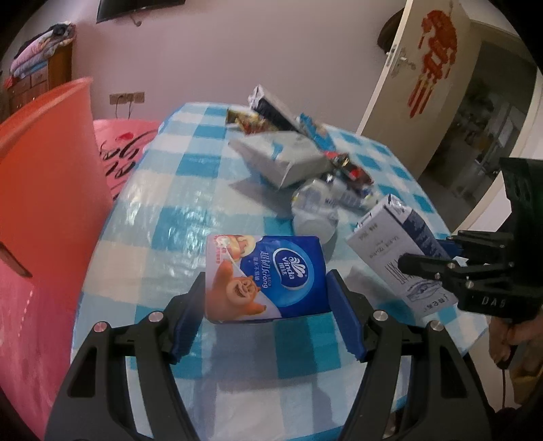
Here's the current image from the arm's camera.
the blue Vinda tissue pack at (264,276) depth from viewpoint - 4.0in.
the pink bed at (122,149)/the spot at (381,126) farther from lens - The spot at (381,126).
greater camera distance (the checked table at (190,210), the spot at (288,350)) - The checked table at (190,210).
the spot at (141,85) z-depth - 41.7in.
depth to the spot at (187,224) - 7.6in.
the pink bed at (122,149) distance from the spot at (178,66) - 42.5in.
